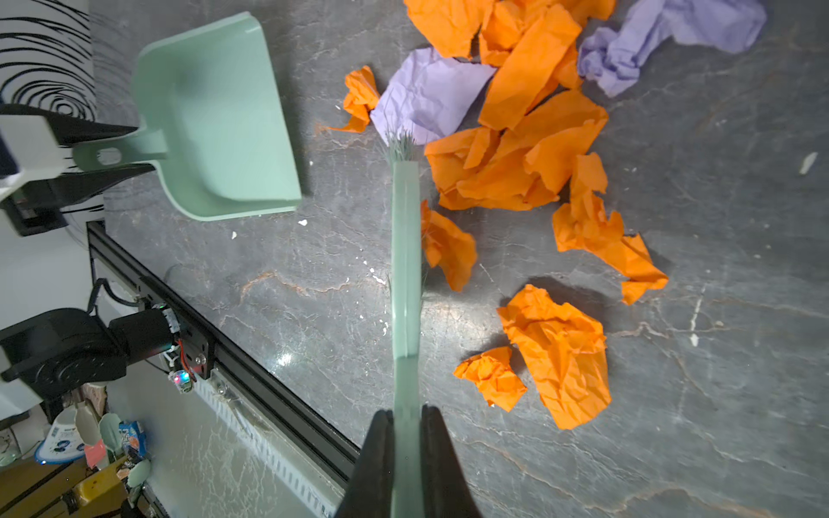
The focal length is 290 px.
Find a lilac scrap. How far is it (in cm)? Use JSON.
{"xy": [435, 85], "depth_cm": 20.0}
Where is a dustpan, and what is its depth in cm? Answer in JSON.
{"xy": [211, 134], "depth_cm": 27.7}
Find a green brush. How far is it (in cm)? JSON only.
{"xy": [407, 495], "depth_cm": 7.2}
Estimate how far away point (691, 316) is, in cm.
15.7
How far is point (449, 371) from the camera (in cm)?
23.6
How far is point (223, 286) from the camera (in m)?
0.370
